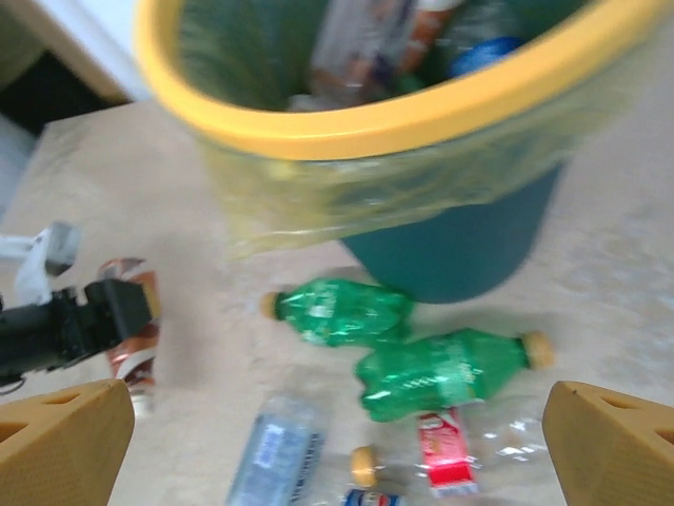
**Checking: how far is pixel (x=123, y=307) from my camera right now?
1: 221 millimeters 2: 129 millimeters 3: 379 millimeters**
3

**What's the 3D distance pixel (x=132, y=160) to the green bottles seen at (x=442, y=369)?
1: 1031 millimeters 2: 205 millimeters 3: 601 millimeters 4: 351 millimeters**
3

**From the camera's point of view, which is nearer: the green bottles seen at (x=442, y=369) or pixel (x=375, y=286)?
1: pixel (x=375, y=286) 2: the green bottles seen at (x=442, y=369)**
2

